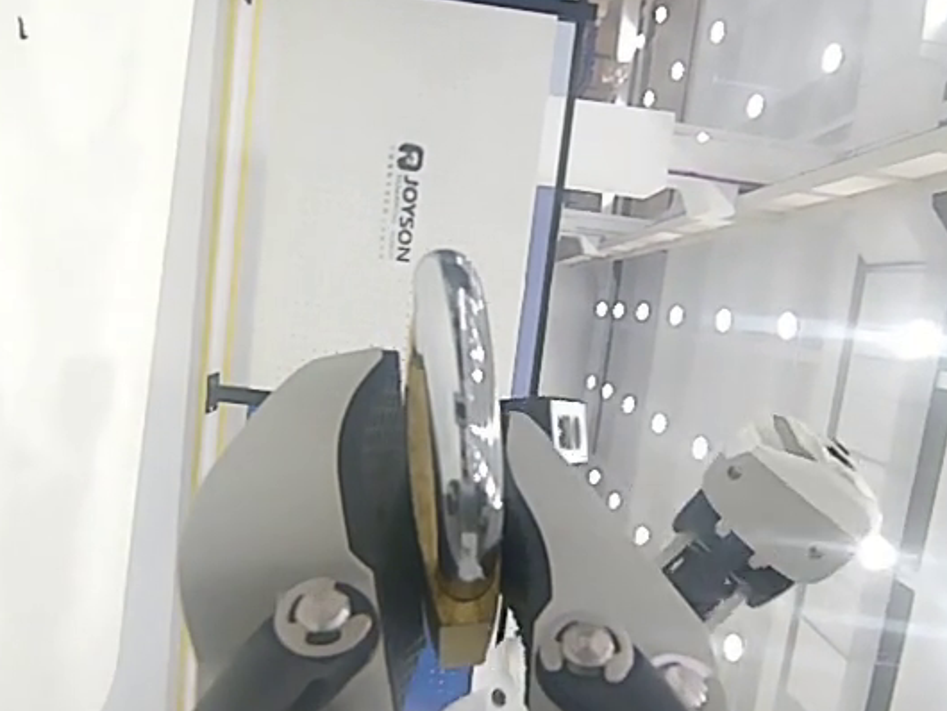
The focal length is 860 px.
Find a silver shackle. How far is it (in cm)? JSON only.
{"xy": [454, 351], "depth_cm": 10.8}
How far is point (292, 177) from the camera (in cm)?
289.2
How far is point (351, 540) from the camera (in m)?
0.105
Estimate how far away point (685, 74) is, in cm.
691.4
